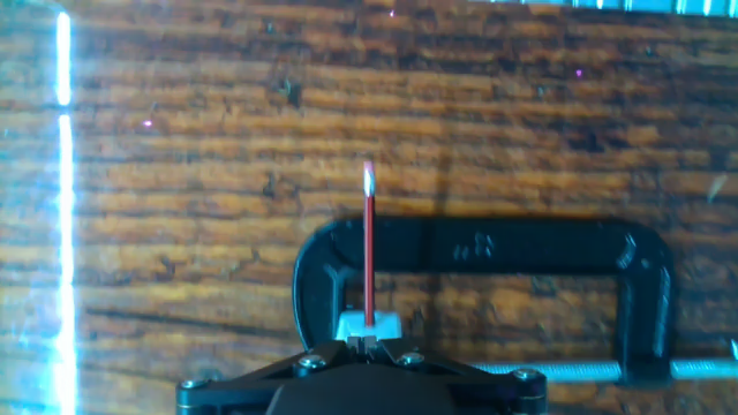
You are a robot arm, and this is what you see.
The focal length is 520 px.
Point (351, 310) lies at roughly 41.6cm from the camera.
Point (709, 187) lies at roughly 40.5cm from the camera.
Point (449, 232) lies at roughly 39.9cm from the camera.
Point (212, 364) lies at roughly 43.2cm from the camera.
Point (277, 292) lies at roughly 42.2cm from the camera.
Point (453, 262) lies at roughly 40.3cm from the camera.
